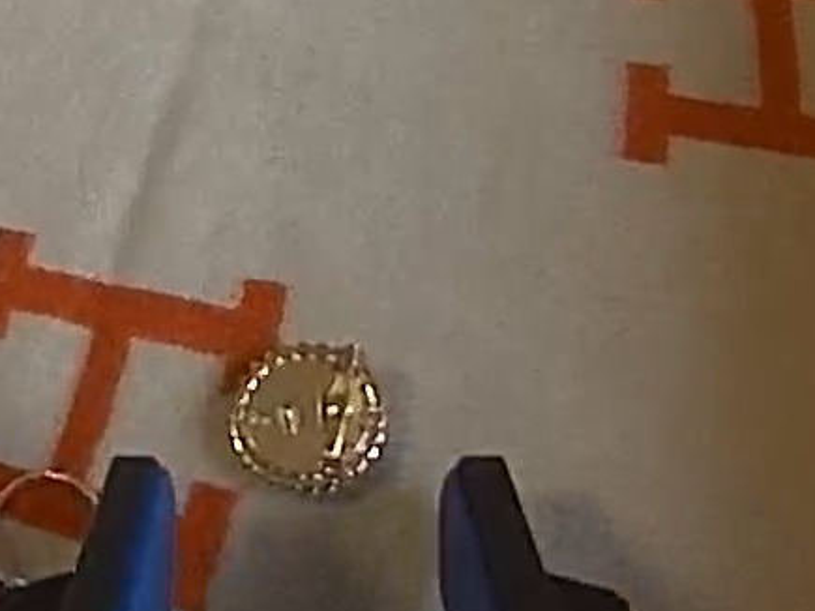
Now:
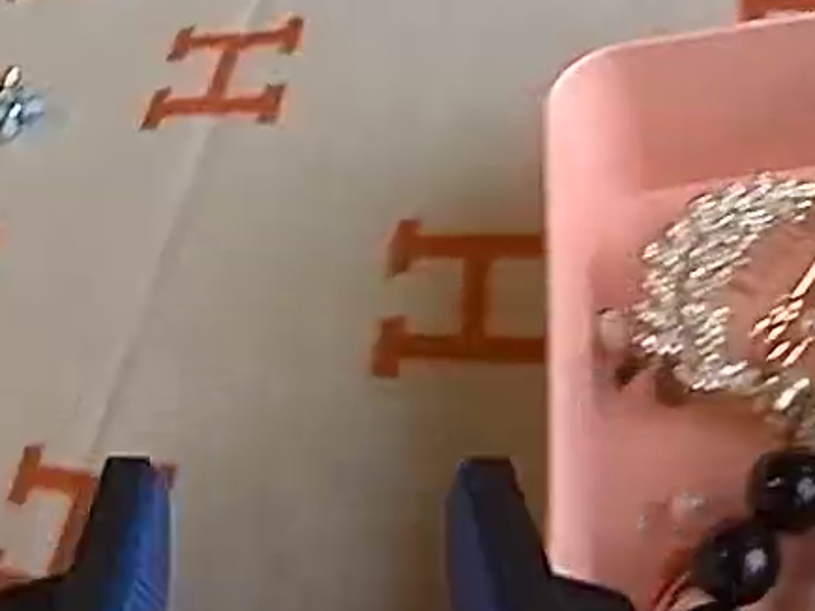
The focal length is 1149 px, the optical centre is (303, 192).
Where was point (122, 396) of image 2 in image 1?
[169, 155]
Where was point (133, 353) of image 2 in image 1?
[188, 82]
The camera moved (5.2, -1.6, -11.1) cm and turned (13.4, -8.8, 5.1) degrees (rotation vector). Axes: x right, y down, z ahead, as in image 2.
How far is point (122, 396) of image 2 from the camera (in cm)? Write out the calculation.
Same point in image 1: (169, 155)
Lens distortion: small
Without the rotation = (169, 155) rotated by (-13.4, 8.8, -5.1) degrees = (355, 431)
Parallax in x = 355 - 122 = 233 px
Pixels from centre = 355 - 303 = 52 px
Depth = (focal length * move right - pixels from centre * move ahead) / parallax = (1149 * 5.2 - 52 * (-11.1)) / 233 = (5974.8 - (-577.2)) / 233 = 6552 / 233 = 28.1 cm
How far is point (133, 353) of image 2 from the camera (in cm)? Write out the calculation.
Same point in image 1: (188, 82)
Lens distortion: small
Without the rotation = (188, 82) rotated by (-13.4, 8.8, -5.1) degrees = (368, 355)
Parallax in x = 368 - 133 = 235 px
Pixels from centre = 368 - 303 = 65 px
Depth = (focal length * move right - pixels from centre * move ahead) / parallax = (1149 * 5.2 - 65 * (-11.1)) / 235 = (5974.8 - (-721.5)) / 235 = 6696.3 / 235 = 28.5 cm
